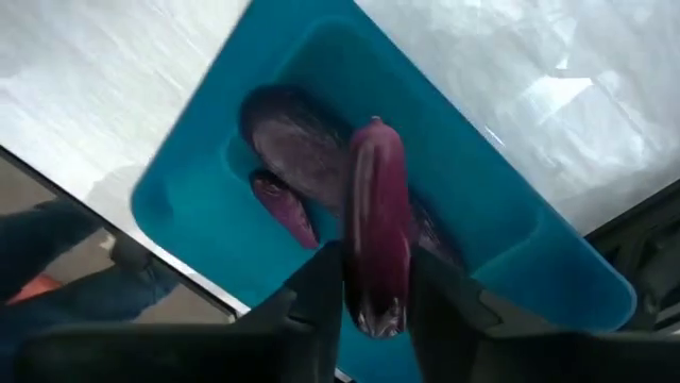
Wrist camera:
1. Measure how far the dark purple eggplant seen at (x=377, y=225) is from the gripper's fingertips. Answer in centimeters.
My estimate: 2.3 centimeters.
